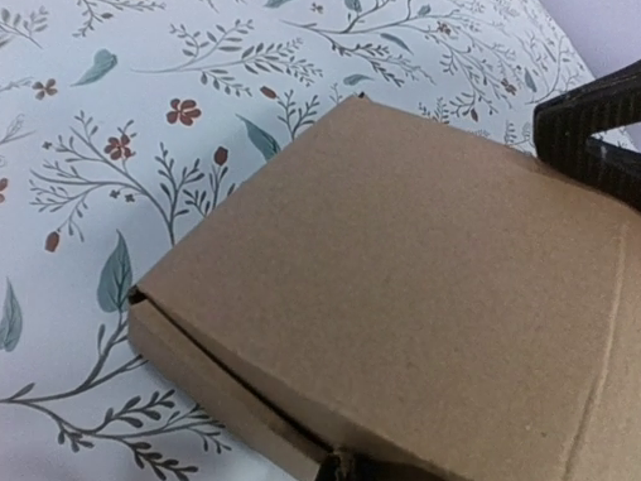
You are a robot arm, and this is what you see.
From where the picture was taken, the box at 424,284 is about 9 centimetres away.
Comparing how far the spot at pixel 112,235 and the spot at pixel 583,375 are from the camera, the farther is the spot at pixel 112,235.
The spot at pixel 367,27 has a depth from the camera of 28 centimetres.
